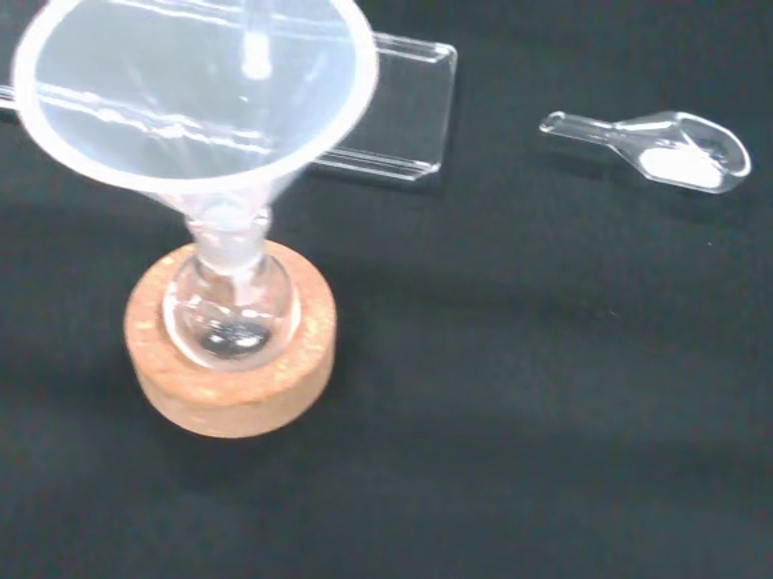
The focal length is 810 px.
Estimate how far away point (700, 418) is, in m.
0.352
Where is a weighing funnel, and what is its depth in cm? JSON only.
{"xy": [658, 143], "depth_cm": 43.1}
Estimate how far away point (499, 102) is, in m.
0.447
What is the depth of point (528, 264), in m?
0.388
